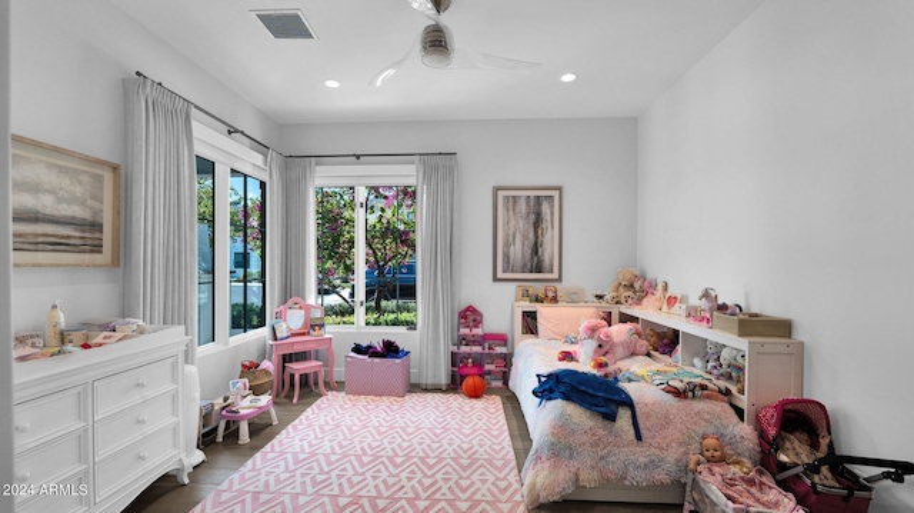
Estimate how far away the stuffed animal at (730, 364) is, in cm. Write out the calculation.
Endpoints: (734, 348), (734, 383)
Physical size ≈ 22.1 cm
Size in pixels = 383 - 348 = 35 px
Focal length ≈ 410 px
Depth = focal length * physical size / size in pixels = 410 * 22.1 / 35 = 258.9 cm
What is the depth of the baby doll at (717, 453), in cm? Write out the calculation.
Endpoints: (688, 464), (752, 466)
Physical size ≈ 33.6 cm
Size in pixels = sqrt((752 - 688)^2 + (466 - 464)^2) = 64 px
Depth = focal length * physical size / size in pixels = 410 * 33.6 / 64 = 215.2 cm
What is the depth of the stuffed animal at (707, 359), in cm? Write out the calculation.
Endpoints: (712, 340), (712, 375)
Physical size ≈ 23.8 cm
Size in pixels = 375 - 340 = 35 px
Depth = focal length * physical size / size in pixels = 410 * 23.8 / 35 = 278.8 cm
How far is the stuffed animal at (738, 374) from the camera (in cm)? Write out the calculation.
Endpoints: (738, 351), (738, 392)
Physical size ≈ 24.4 cm
Size in pixels = 392 - 351 = 41 px
Depth = focal length * physical size / size in pixels = 410 * 24.4 / 41 = 244.0 cm
